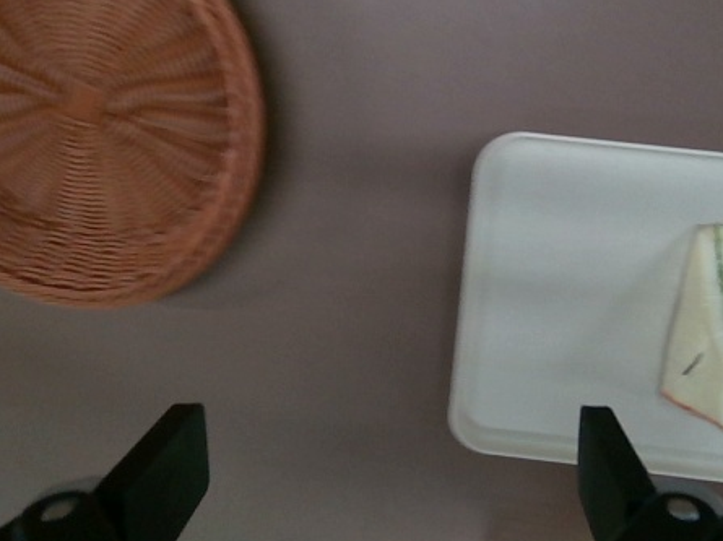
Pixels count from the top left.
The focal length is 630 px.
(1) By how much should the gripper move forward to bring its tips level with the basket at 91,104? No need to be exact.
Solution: 13 in or so.
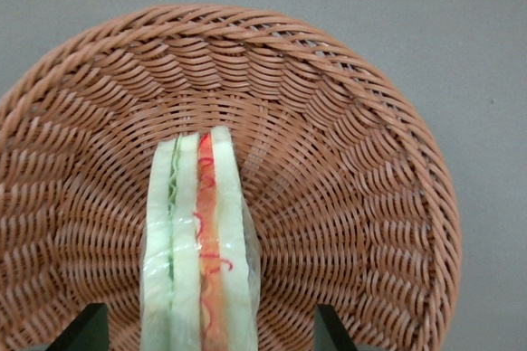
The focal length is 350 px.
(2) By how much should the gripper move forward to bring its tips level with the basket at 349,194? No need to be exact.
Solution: 3 in or so.
